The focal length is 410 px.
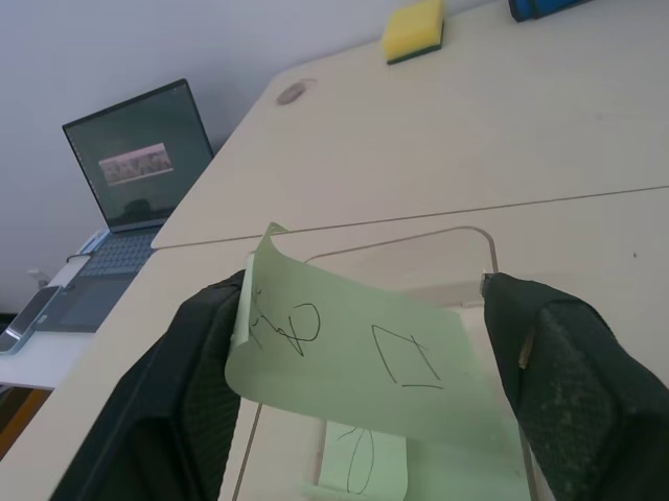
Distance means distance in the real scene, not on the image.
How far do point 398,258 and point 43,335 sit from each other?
2.367ft

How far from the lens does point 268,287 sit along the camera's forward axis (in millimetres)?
98

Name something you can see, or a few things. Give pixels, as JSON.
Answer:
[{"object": "shallow transparent plastic box", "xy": [459, 251]}]

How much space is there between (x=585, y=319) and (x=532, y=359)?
0.041 feet

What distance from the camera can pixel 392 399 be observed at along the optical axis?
0.363ft

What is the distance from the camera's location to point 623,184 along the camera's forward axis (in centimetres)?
24.2

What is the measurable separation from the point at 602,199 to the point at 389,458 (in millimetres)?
191

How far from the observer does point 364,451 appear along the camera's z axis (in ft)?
0.596

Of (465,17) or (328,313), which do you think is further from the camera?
(465,17)

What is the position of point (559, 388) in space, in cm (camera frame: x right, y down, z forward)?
(3.7, 2.3, 6.8)

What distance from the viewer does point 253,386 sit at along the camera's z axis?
0.079m

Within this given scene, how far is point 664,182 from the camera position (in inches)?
9.12

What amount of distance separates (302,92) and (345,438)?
51.6 centimetres

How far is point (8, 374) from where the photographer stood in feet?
2.205

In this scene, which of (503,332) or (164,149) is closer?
(503,332)

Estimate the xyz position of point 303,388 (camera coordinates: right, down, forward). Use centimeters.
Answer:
(-0.7, 2.9, 8.7)

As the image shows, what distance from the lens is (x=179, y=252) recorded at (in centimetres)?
40.5

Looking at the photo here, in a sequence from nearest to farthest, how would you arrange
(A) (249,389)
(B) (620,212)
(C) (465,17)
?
(A) (249,389)
(B) (620,212)
(C) (465,17)
